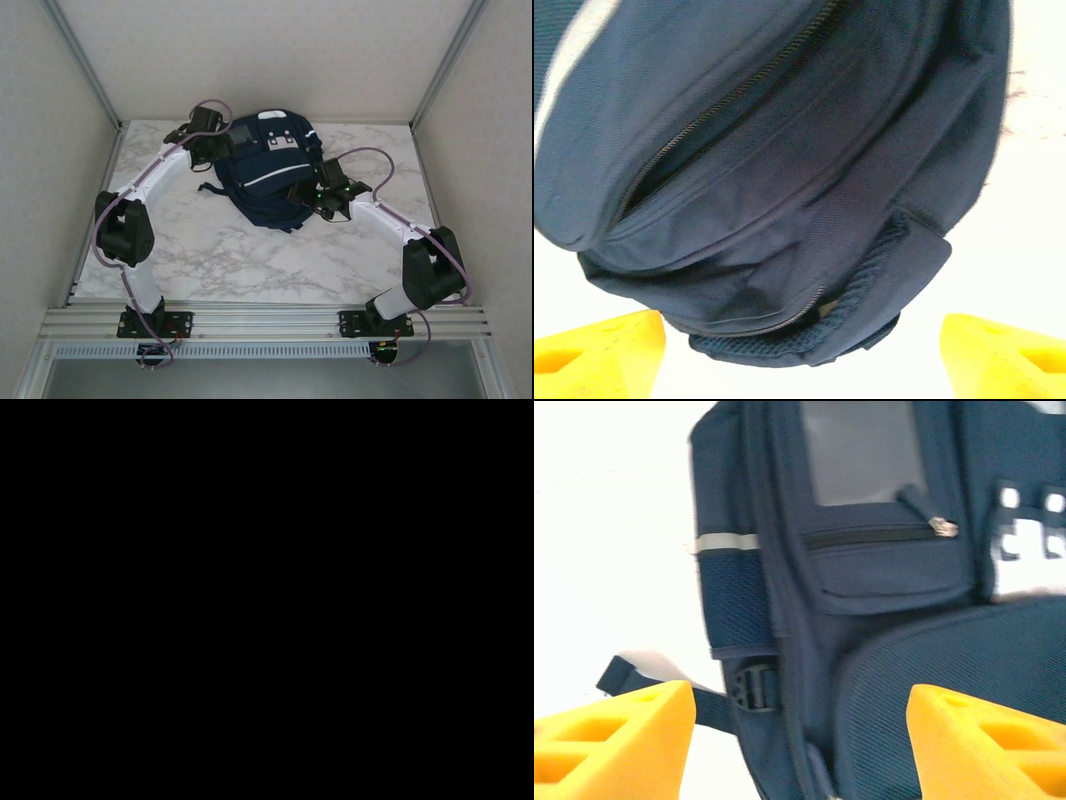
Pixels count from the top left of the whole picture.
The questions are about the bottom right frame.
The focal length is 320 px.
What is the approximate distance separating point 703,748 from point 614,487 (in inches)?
8.00

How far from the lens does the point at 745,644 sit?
0.707 ft

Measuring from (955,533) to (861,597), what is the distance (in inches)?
3.28

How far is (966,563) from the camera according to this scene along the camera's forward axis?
0.216 meters

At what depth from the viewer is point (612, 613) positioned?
229 millimetres

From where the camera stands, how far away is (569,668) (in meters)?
0.220

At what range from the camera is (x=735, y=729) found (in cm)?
22.3

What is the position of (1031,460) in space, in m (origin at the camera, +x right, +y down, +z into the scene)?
(0.183, -0.109, 0.250)

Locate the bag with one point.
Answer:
[883,567]

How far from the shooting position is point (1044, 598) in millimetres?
243

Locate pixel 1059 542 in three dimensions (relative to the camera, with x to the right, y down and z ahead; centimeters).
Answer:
(21.6, -4.7, 26.4)

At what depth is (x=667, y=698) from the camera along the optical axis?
3.11 inches

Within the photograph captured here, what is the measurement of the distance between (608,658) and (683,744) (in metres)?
0.172

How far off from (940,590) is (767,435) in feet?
0.491

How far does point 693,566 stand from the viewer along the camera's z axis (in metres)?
0.247

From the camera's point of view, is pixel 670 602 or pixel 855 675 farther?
pixel 670 602
